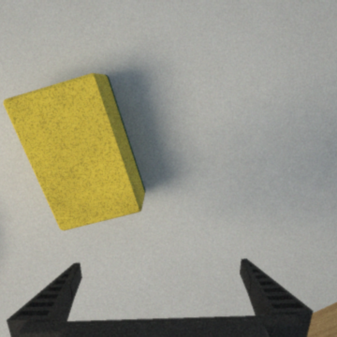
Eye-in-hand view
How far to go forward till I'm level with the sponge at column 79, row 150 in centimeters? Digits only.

4.9

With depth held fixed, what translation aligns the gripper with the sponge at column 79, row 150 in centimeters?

left 5.8 / up 6.4

